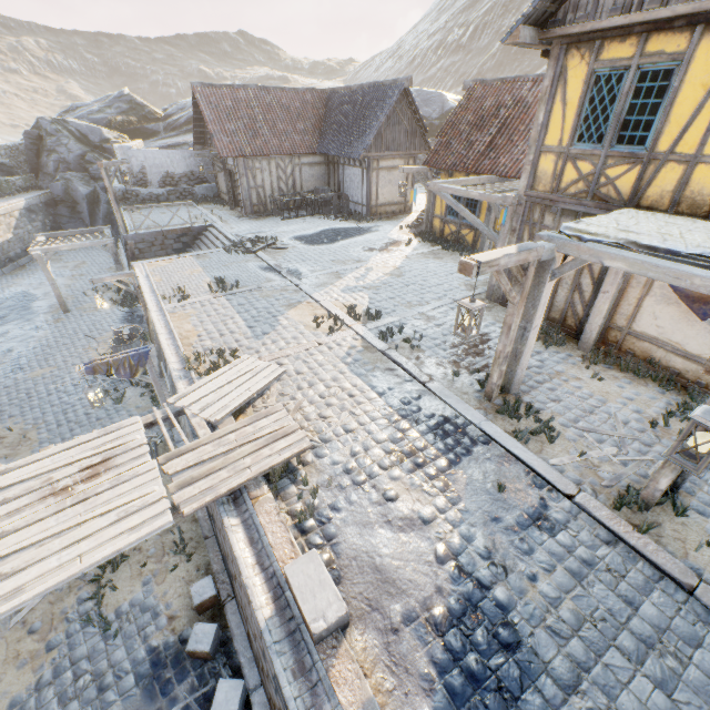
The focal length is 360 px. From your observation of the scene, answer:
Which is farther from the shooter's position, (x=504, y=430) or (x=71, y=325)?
(x=71, y=325)

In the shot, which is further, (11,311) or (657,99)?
(11,311)

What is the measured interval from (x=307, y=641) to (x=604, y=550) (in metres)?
3.76

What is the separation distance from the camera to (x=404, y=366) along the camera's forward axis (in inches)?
304

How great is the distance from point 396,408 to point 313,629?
382 centimetres

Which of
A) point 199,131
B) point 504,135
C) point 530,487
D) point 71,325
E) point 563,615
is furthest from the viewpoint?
point 199,131

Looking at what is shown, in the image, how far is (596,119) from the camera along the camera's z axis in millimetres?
7117

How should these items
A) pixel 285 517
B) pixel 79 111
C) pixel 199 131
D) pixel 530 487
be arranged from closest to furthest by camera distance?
pixel 285 517, pixel 530 487, pixel 199 131, pixel 79 111

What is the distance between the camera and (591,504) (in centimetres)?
497

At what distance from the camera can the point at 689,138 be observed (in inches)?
240

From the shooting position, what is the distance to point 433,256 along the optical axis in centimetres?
1407

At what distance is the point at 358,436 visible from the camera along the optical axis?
610cm

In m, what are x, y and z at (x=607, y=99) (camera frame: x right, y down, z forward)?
(4.89, -4.95, 6.88)

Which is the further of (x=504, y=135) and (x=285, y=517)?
(x=504, y=135)

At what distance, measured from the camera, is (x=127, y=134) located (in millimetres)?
31703

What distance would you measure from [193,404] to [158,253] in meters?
14.5

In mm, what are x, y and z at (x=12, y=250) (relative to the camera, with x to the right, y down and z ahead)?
(-21375, -6548, 22172)

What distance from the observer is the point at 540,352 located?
832cm

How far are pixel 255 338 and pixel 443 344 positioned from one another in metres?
4.60

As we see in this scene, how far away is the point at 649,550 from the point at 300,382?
594 cm

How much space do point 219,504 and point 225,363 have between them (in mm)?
3441

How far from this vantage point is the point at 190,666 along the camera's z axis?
6098 millimetres

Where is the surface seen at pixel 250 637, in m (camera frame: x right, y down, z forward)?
(-1.74, 4.68, 5.88)
